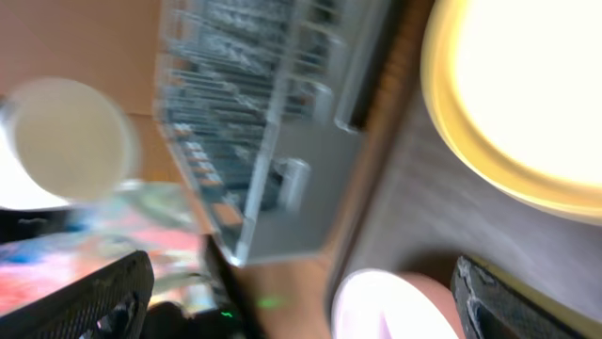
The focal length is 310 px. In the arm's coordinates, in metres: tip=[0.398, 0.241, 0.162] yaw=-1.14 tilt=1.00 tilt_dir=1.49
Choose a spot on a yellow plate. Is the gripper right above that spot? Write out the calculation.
Yellow plate: pixel (565, 198)
Where the gripper would land: (510, 223)
Offset right in the picture ≈ 0.030 m
Offset up in the picture ≈ 0.019 m
Picture right, in the arm's axes = (cos(yaw), sin(yaw)) = (cos(-1.14), sin(-1.14)) = (0.418, -0.909)
Picture up, in the arm's axes = (-sin(yaw), cos(yaw)) = (0.909, 0.418)
Move = offset right * picture right + offset up * picture up = 0.030 * (0.418, -0.909) + 0.019 * (0.909, 0.418) = (0.030, -0.019) m
New position = tip + move = (0.398, 0.241) + (0.030, -0.019) = (0.428, 0.222) m
Length of the move = sqrt(0.030^2 + (-0.019)^2) = 0.036 m
Lined up (within 0.02 m)? 0.036 >= 0.02, so no
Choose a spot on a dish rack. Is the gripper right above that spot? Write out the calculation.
Dish rack: pixel (258, 88)
Where the gripper would land: (510, 223)
Offset right in the picture ≈ -0.315 m
Offset up in the picture ≈ 0.148 m
Picture right, in the arm's axes = (cos(yaw), sin(yaw)) = (cos(-1.14), sin(-1.14)) = (0.418, -0.909)
Picture up, in the arm's axes = (-sin(yaw), cos(yaw)) = (0.909, 0.418)
Move = offset right * picture right + offset up * picture up = -0.315 * (0.418, -0.909) + 0.148 * (0.909, 0.418) = (0.003, 0.348) m
New position = tip + move = (0.398, 0.241) + (0.003, 0.348) = (0.401, 0.589) m
Length of the move = sqrt(0.003^2 + 0.348^2) = 0.348 m
Lined up (within 0.02 m)? 0.348 >= 0.02, so no
